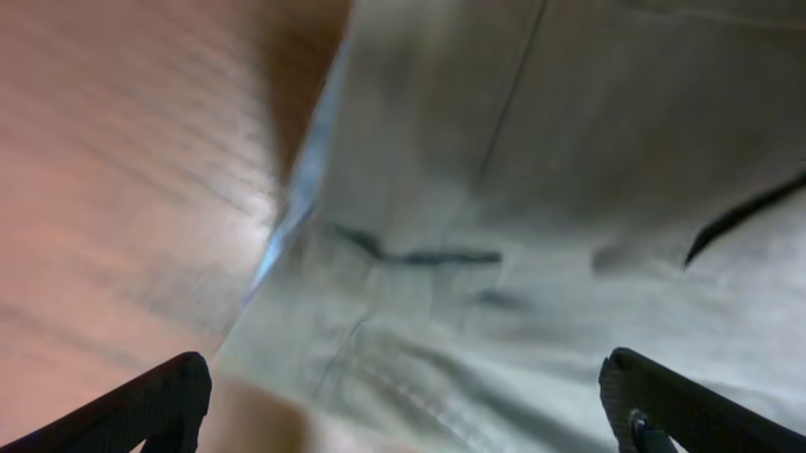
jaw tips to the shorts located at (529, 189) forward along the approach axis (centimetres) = 4.8
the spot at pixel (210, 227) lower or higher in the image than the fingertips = higher
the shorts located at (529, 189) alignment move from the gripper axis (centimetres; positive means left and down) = [-3.9, -2.7]
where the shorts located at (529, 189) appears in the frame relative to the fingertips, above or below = above
